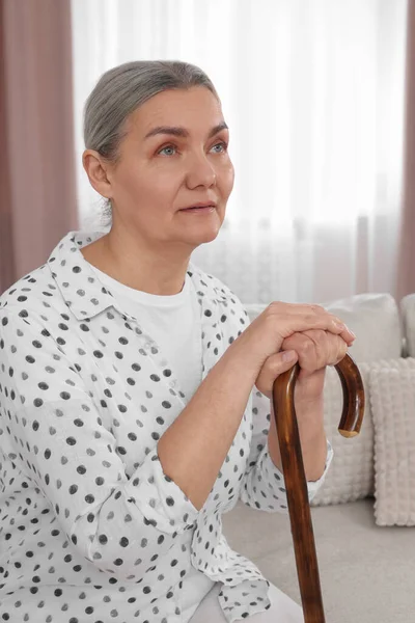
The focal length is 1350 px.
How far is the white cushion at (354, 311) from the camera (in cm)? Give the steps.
Opposite edges: (250, 319), (397, 306)
Actual size ≈ 25.9 cm
Apparent size = √((397 - 250)² + (319 - 306)²) = 148 px
Depth = focal length × actual size / apparent size = 1350 × 25.9 / 148 = 236.2 cm
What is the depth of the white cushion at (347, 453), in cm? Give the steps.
Opposite edges: (362, 364), (347, 502)
Actual size ≈ 22.9 cm
Apparent size = √((362 - 347)² + (502 - 364)²) = 139 px
Depth = focal length × actual size / apparent size = 1350 × 22.9 / 139 = 222.4 cm
